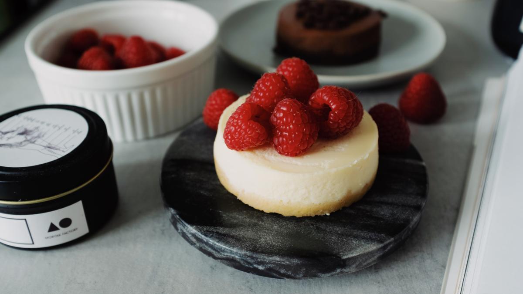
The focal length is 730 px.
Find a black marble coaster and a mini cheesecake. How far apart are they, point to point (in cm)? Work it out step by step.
Black marble coaster: pixel (280, 232), depth ≈ 29.4 cm
Mini cheesecake: pixel (300, 174), depth ≈ 29.1 cm
Difference across the image ≈ 2.5 cm
Depth difference = 29.4 − 29.1 = 0.3 cm
Total distance = √(difference across the image² + depth difference²) = √(2.5² + 0.3²) = 2.5 cm
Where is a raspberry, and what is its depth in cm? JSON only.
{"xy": [293, 127], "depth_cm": 28.5}
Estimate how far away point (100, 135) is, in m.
0.31
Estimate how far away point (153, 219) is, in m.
0.33
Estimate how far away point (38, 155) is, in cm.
29.6
